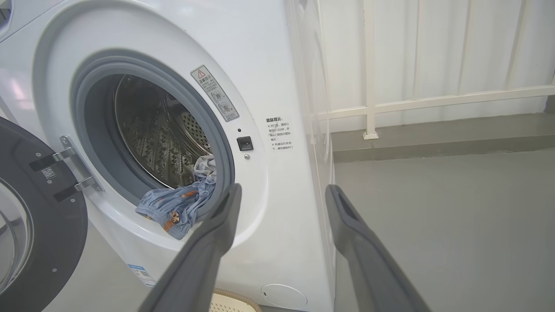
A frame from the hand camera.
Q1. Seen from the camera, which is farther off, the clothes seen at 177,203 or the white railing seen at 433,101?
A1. the white railing

